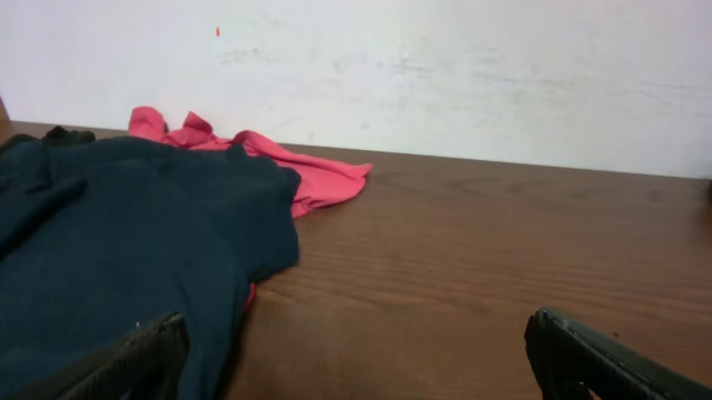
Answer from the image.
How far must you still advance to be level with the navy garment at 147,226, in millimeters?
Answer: About 177 mm
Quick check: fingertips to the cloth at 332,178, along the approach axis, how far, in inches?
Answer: About 15.7 in
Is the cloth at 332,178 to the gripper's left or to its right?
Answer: Left
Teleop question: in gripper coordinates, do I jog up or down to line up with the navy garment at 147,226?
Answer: Down
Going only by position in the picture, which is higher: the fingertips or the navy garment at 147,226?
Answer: The navy garment at 147,226
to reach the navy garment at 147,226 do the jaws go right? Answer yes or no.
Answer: No
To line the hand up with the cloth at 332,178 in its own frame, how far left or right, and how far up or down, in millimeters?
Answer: Left 38 mm, then down 122 mm
